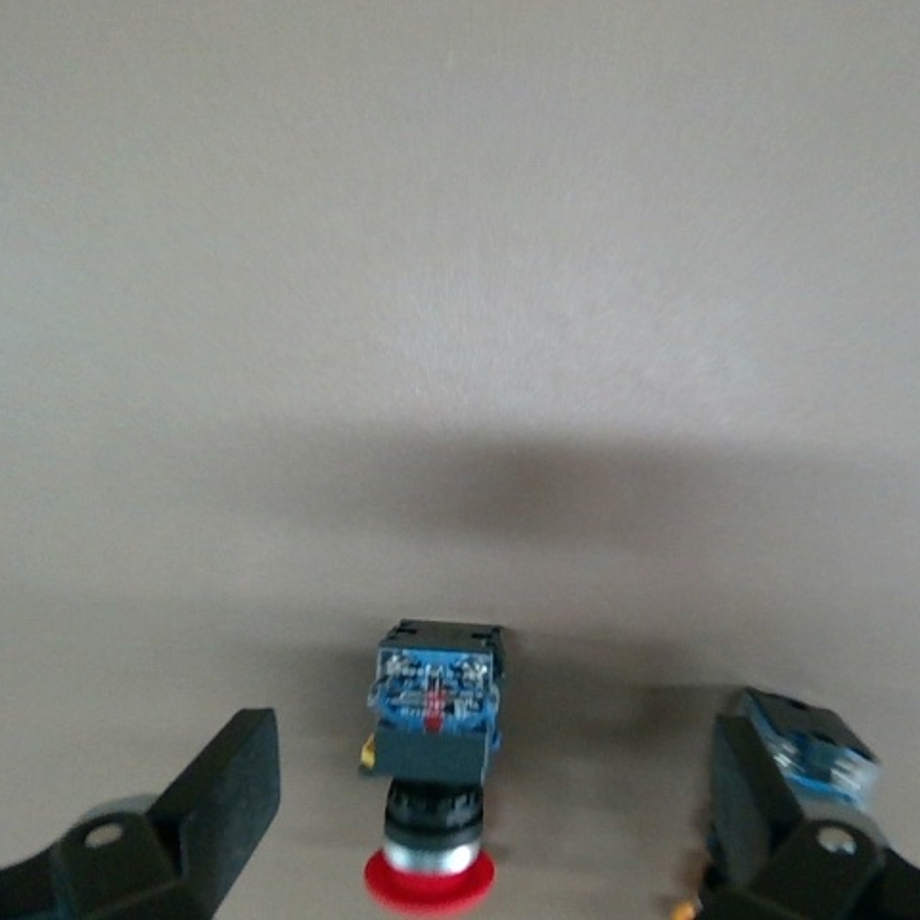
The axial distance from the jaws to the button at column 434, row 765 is 4.2 cm.
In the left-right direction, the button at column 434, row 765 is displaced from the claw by 2.2 cm to the left.
